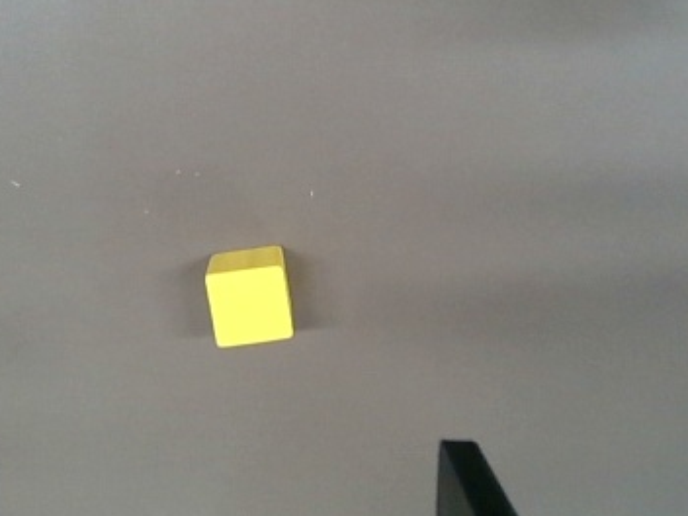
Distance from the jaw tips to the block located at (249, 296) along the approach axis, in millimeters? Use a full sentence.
Depth-wise, along the approach, the block located at (249, 296) lies in front of the fingers by 308 mm.
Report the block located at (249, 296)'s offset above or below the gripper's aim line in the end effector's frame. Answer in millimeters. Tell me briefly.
Shift 47 mm down.
